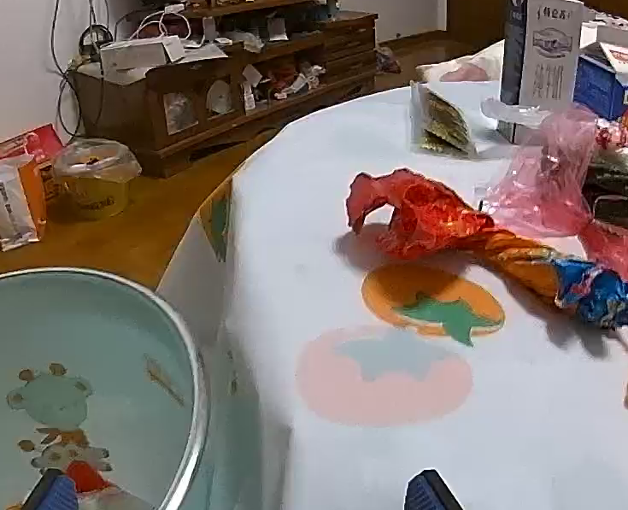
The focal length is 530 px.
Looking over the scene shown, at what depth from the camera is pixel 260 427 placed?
0.177 metres

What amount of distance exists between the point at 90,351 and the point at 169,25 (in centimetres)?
179.6

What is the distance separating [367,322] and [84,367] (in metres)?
0.194

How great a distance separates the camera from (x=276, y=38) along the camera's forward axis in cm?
214.9

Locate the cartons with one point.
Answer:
(582, 72)

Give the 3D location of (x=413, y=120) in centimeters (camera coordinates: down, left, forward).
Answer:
(-10.7, -7.9, 40.4)

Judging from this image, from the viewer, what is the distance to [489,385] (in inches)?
7.22

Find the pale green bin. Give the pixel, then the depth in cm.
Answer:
(1, 430), 30.0 cm

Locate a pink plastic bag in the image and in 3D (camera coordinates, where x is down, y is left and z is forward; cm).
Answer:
(548, 183), at (-4.1, -12.2, 25.5)

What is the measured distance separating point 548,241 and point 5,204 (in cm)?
157.2

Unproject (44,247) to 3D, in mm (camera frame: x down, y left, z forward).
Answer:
(-45, 813, 1465)

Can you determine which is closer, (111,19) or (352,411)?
(352,411)

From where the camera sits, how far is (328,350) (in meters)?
0.199

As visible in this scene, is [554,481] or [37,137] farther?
[37,137]

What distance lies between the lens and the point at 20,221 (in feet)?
4.788

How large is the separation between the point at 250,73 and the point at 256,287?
1.966 m

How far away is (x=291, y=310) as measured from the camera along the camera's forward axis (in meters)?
0.221

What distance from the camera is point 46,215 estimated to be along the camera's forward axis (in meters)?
1.621

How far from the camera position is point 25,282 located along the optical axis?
0.898 ft

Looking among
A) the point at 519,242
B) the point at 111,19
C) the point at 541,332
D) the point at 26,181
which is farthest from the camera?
the point at 111,19
